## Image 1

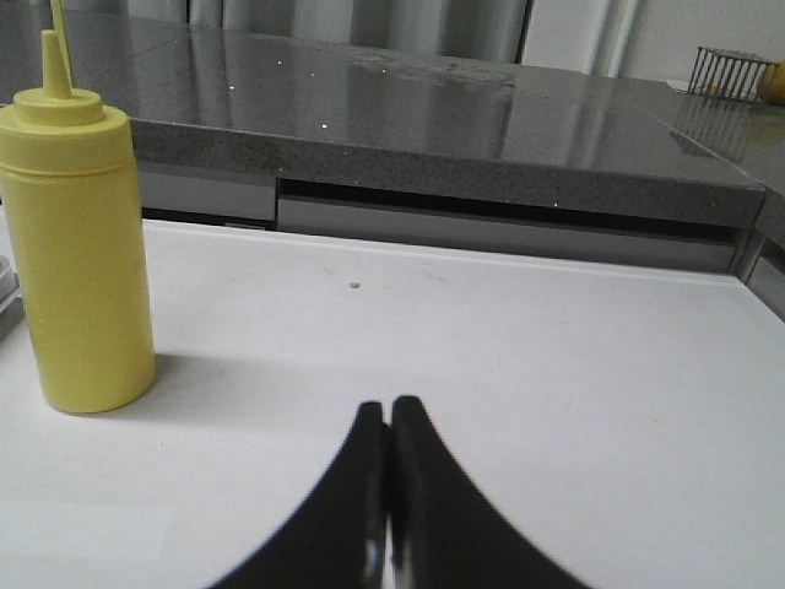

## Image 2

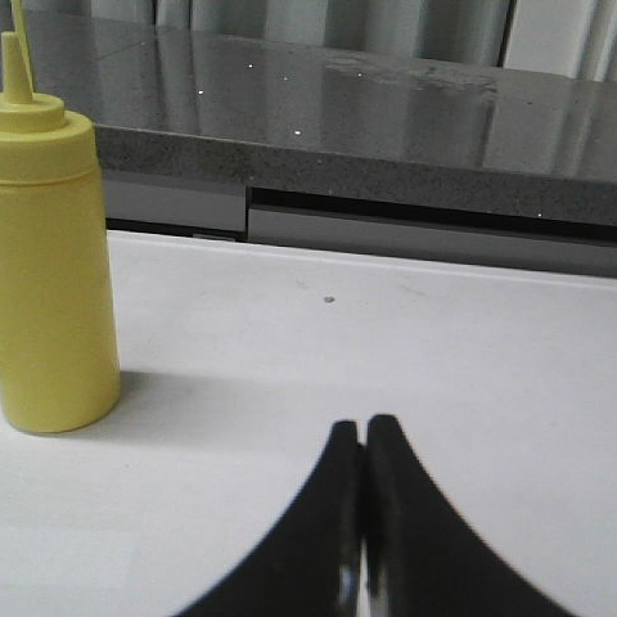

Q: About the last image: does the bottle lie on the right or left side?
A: left
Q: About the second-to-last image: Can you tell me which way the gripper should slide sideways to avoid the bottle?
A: right
